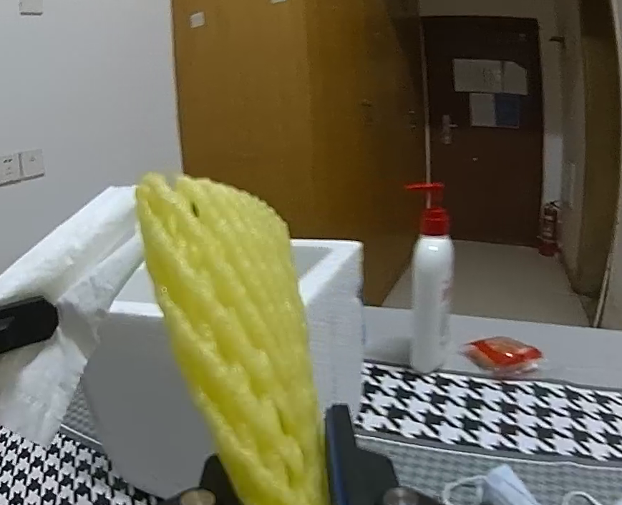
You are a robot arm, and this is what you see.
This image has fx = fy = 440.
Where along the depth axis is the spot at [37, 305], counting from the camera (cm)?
15.5
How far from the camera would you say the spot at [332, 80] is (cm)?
165.7
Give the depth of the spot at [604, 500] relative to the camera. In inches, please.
9.5
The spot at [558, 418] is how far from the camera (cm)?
34.7
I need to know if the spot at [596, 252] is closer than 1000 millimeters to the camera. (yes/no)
no
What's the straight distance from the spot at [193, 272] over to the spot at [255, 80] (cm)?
159.9
